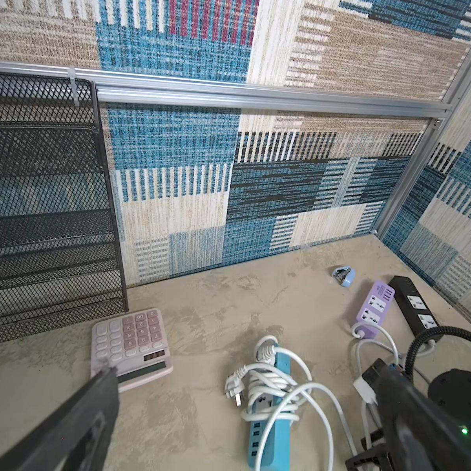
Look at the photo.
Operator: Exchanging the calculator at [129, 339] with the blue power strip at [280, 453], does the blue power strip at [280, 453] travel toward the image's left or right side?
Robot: left
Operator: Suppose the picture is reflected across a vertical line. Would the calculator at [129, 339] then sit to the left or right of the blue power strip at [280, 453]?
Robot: right
